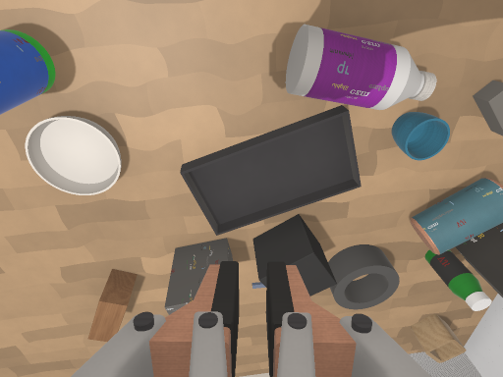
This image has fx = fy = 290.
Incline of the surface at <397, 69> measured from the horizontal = 24 degrees
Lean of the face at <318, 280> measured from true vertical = 90 degrees
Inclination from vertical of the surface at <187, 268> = 0 degrees
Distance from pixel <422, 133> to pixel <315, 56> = 8 in
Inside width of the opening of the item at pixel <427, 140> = 2 in
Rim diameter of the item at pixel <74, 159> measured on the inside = 4 in
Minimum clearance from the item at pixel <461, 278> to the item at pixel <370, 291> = 3 in
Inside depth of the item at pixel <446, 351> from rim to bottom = 2 in
